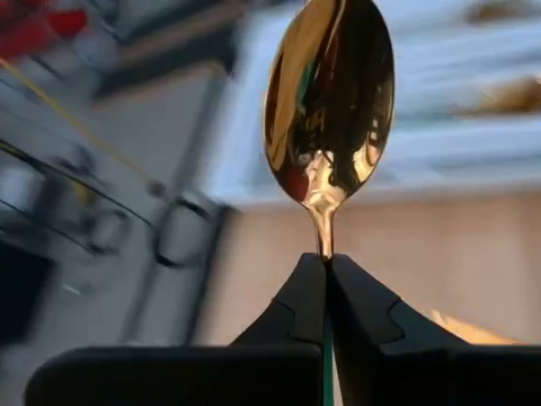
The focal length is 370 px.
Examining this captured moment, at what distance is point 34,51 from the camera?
330.2cm

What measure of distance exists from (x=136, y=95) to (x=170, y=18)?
80.5 centimetres

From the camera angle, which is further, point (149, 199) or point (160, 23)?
point (160, 23)

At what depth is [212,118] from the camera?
209.0 centimetres

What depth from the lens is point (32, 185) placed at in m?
2.456

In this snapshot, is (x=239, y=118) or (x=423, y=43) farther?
(x=239, y=118)

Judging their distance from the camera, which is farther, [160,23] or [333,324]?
[160,23]

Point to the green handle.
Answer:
(327,361)

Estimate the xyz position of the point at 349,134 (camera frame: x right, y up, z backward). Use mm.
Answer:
(21, 18, -95)

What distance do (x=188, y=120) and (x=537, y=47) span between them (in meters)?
2.061

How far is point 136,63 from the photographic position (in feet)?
9.754

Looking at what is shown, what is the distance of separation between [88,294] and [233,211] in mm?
1836

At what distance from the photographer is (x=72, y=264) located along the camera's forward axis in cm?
218.6

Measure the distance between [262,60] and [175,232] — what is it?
1344mm

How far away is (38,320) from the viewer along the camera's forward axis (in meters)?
2.113

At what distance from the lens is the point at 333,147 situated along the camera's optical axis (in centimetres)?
9.5

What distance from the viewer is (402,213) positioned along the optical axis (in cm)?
34.0

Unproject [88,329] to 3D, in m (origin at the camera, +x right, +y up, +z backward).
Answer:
(-0.894, -0.627, -1.858)
